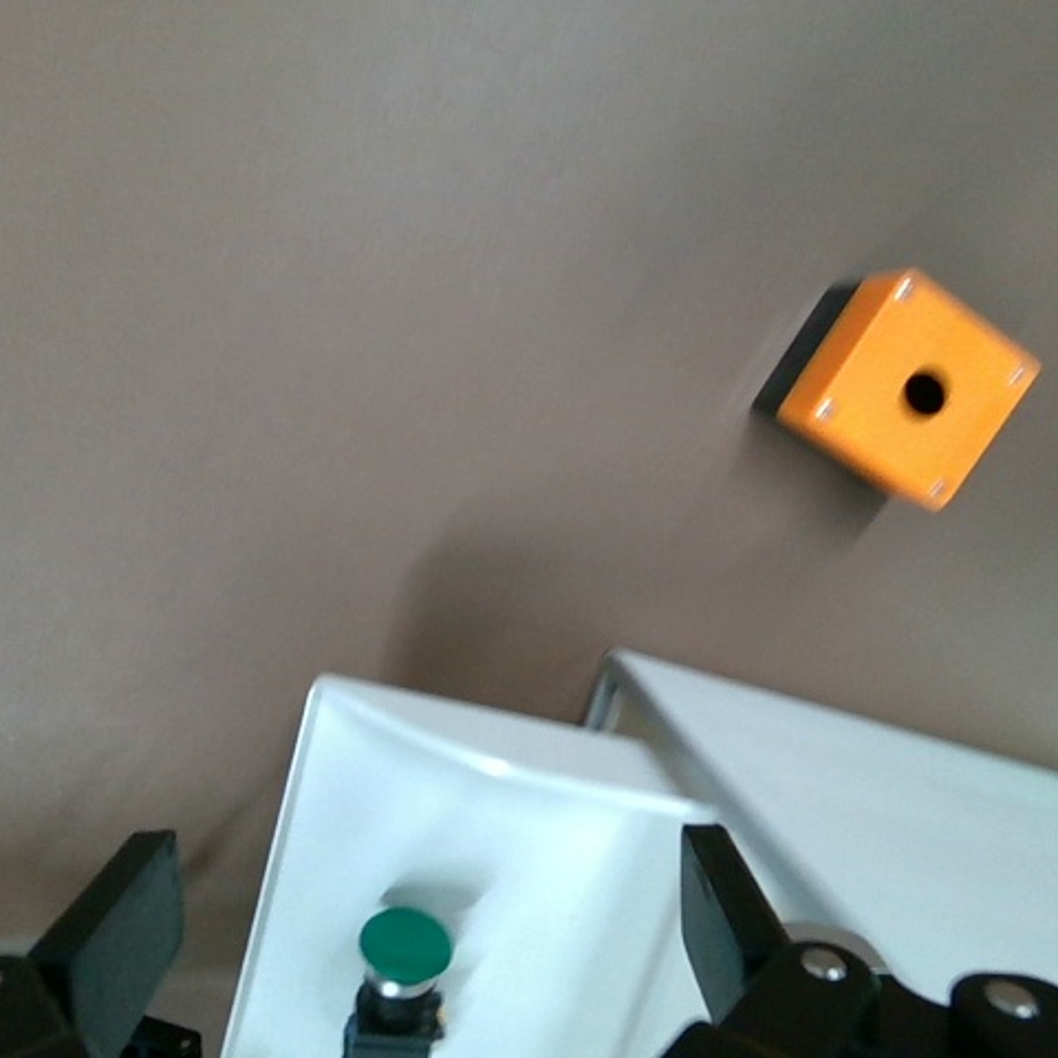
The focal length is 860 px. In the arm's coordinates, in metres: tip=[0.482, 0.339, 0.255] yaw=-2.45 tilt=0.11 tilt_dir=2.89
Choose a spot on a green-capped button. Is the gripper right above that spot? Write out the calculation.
Green-capped button: pixel (404, 942)
Going straight down, the gripper lands at: (422, 546)
Offset right in the picture ≈ -0.011 m
Offset up in the picture ≈ -0.136 m
Picture right, in the arm's axes = (cos(yaw), sin(yaw)) = (cos(-2.45), sin(-2.45)) = (-0.770, -0.638)
Picture up, in the arm's axes = (-sin(yaw), cos(yaw)) = (0.638, -0.770)
Move = offset right × picture right + offset up × picture up = -0.011 × (-0.770, -0.638) + (-0.136) × (0.638, -0.770) = (-0.078, 0.112) m
New position = tip + move = (0.482, 0.339) + (-0.078, 0.112) = (0.404, 0.451) m
Distance to move = √((-0.078)² + 0.112²) = 0.136 m
Lined up (within 0.02 m)? 0.136 ≥ 0.02, so no
